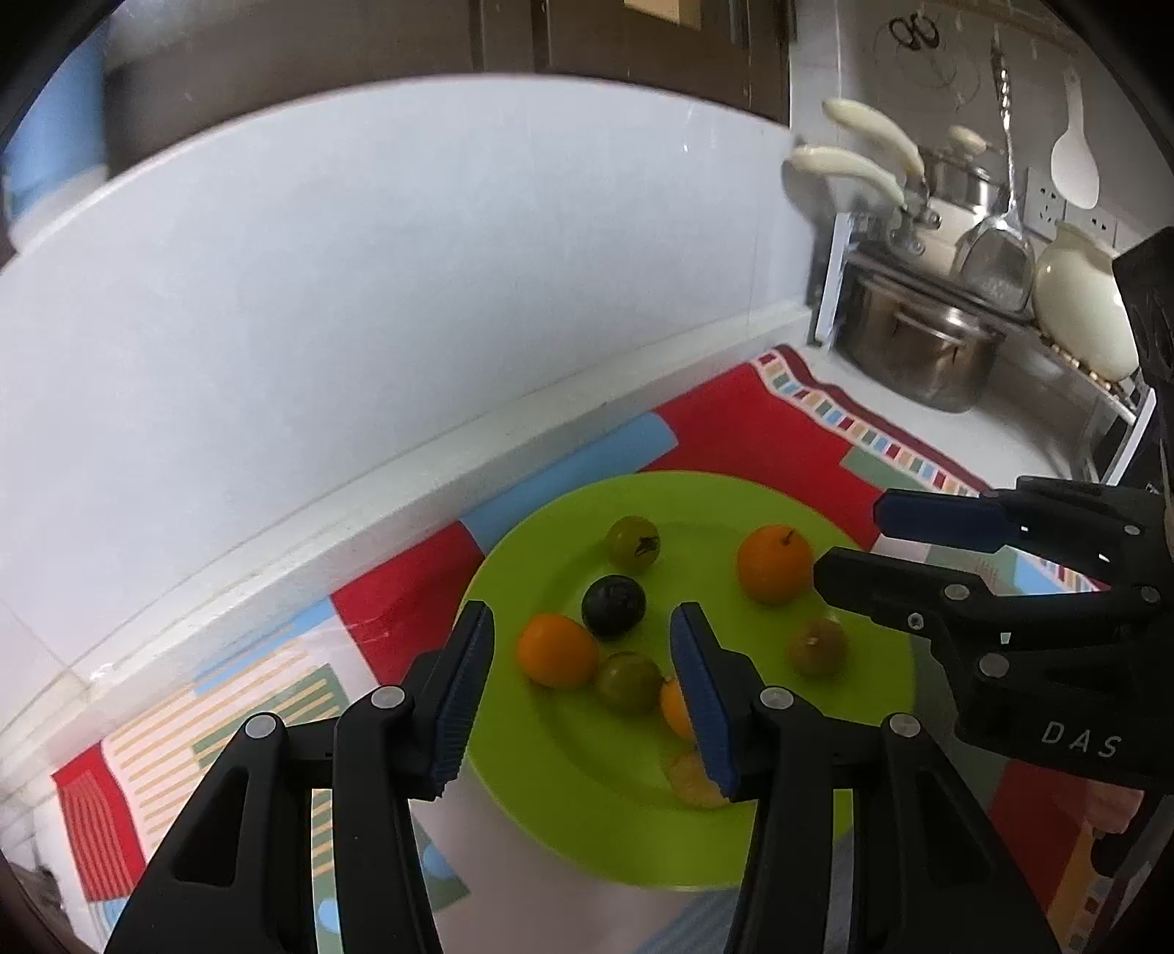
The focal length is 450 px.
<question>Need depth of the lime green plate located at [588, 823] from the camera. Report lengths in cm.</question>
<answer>14</answer>
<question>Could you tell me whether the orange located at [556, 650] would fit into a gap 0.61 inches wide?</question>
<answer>No</answer>
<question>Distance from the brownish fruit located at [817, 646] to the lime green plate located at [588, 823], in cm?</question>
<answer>12</answer>
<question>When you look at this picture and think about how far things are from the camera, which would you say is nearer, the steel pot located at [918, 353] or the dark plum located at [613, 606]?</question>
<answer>dark plum</answer>
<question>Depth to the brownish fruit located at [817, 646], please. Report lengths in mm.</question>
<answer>173</answer>
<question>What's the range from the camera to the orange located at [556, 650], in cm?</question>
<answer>18</answer>
